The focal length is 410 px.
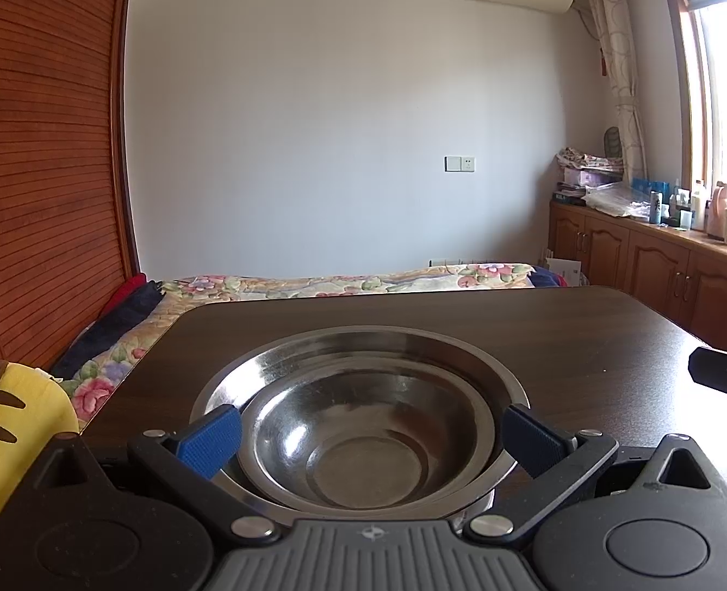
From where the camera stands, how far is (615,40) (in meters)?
1.545

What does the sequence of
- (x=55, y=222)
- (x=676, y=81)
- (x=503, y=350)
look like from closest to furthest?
1. (x=503, y=350)
2. (x=55, y=222)
3. (x=676, y=81)

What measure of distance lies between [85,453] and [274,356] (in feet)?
0.587

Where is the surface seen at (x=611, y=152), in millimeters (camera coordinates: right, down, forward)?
(1465, -874, 1997)

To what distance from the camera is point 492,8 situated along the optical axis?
5.966 feet

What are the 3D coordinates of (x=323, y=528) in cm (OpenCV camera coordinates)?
(-0.7, 3.8, 5.9)

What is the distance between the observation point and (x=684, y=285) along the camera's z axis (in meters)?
1.175

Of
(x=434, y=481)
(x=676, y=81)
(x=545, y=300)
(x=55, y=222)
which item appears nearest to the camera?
(x=434, y=481)

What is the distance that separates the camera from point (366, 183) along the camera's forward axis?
6.934 feet

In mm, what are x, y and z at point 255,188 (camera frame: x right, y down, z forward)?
(-574, -575, 2075)

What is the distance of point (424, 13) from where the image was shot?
1828 millimetres

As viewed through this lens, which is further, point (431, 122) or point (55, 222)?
point (431, 122)

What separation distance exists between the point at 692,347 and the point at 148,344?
1061 mm

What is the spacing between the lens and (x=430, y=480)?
0.189 meters

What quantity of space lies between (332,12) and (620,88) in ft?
5.189

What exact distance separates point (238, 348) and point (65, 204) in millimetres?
823

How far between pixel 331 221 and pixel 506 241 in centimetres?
100.1

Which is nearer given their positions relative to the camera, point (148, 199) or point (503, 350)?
point (503, 350)

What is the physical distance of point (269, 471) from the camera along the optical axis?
0.597ft

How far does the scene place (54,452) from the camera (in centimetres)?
7.2

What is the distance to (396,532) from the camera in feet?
0.192

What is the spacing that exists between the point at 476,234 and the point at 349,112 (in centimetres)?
97.1

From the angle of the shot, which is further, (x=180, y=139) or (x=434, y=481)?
(x=180, y=139)
